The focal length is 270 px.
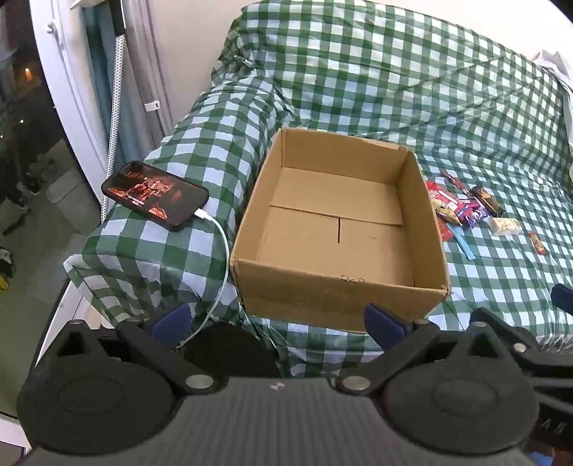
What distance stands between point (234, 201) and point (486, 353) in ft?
1.180

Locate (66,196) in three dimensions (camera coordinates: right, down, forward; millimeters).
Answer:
(-960, -194, 910)

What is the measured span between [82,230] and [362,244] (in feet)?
4.160

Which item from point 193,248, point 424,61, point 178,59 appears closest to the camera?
point 193,248

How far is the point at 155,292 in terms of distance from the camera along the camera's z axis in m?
0.301

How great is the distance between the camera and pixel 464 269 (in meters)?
0.429

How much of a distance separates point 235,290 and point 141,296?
0.129 m

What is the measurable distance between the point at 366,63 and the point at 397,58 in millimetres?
97

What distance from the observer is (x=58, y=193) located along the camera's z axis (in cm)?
90.9

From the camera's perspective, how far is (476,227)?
0.500m

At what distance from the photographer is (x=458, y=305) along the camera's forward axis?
37.9 centimetres

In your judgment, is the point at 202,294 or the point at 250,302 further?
the point at 250,302

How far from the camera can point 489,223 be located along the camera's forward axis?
1.635 feet

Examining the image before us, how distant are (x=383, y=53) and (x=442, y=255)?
60.9 cm

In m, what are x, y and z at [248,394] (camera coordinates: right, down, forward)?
(-0.007, 0.036, 0.054)

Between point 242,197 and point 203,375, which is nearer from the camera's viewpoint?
point 203,375

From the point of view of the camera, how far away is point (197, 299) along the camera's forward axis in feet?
1.017

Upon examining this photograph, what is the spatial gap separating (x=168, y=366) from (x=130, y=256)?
0.247m

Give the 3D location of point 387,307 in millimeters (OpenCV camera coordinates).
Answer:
(136, 85, 308)

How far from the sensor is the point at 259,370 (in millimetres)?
344

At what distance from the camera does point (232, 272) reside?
0.310 m

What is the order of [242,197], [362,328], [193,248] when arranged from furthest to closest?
1. [242,197]
2. [362,328]
3. [193,248]

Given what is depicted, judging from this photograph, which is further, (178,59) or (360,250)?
(178,59)
